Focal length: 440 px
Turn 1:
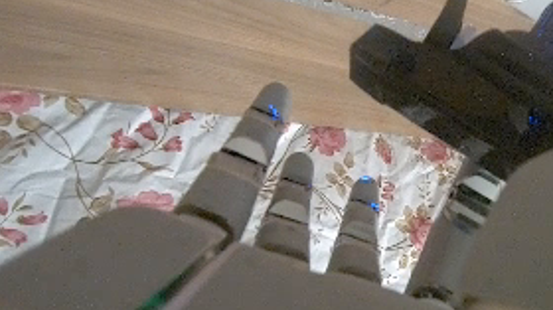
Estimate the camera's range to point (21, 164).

Roughly 557 millimeters from the viewpoint.

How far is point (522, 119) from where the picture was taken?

114 millimeters.

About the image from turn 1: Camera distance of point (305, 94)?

Roughly 583 millimeters.

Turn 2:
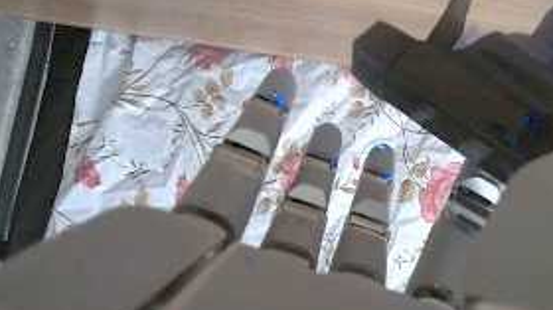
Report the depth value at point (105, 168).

That's 637 millimeters.

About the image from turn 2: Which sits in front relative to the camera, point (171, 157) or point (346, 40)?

Point (346, 40) is closer to the camera.

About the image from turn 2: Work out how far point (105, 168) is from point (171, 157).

Straight line: 78 millimeters.

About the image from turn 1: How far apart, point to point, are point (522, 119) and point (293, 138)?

Roughly 554 millimeters.

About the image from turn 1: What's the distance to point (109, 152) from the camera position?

Close to 586 millimeters.

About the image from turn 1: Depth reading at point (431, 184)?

Around 705 millimeters.

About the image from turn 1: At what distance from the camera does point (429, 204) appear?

Somewhere near 686 millimeters.

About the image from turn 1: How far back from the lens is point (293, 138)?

About 666 millimeters from the camera.

